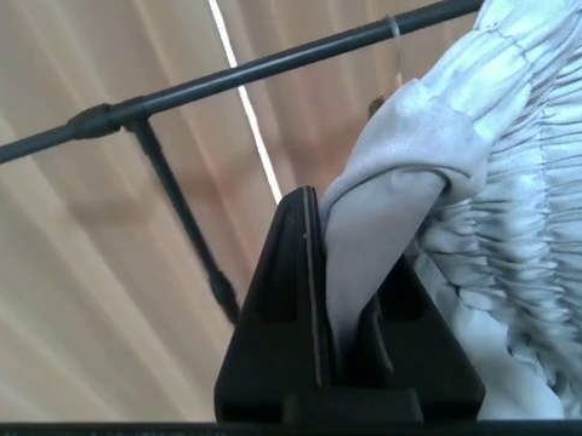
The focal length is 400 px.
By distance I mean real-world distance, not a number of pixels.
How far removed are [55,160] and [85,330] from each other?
39.1 cm

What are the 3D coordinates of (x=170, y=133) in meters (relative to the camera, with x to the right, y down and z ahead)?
(-0.199, -0.140, 0.653)

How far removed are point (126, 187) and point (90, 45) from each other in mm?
227

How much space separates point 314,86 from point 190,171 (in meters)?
0.257

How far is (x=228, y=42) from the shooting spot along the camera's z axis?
597mm

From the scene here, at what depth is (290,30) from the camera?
602mm

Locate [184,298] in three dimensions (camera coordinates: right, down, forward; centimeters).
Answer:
(-22.2, 16.9, 83.1)

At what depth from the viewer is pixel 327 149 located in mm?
728

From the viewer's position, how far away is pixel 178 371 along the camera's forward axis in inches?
37.70

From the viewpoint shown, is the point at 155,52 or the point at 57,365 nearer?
the point at 155,52

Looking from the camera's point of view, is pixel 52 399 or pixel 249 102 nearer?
pixel 249 102

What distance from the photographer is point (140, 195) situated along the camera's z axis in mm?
694

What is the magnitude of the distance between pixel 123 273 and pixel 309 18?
57.5cm

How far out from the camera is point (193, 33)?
581 millimetres

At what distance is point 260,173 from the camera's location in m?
0.715

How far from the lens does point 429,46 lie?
66.5 cm

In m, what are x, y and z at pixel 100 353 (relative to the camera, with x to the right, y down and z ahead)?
(-0.426, 0.302, 0.879)

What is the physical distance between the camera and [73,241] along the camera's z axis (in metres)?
0.720

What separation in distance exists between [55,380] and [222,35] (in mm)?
846

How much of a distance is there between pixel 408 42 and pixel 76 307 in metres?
0.803
